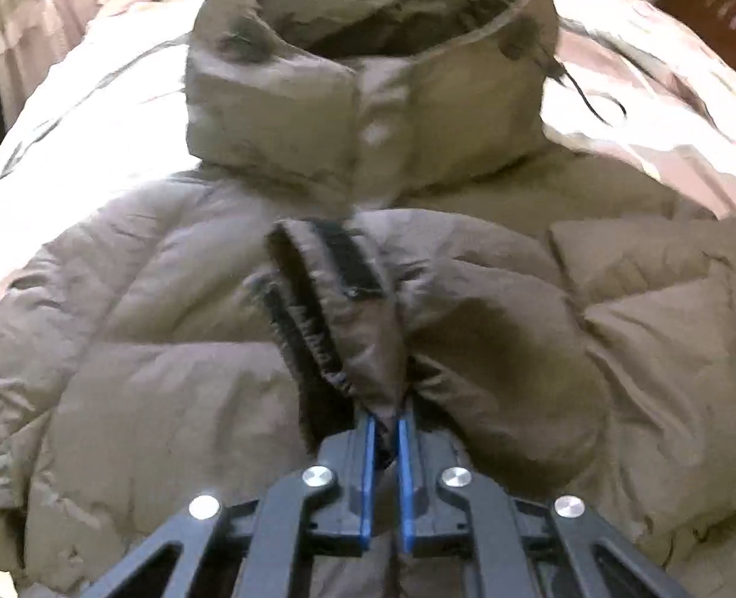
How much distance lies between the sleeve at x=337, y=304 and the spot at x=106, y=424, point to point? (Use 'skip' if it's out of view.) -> 153 millimeters.
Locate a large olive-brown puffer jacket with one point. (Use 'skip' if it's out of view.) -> x=147, y=316
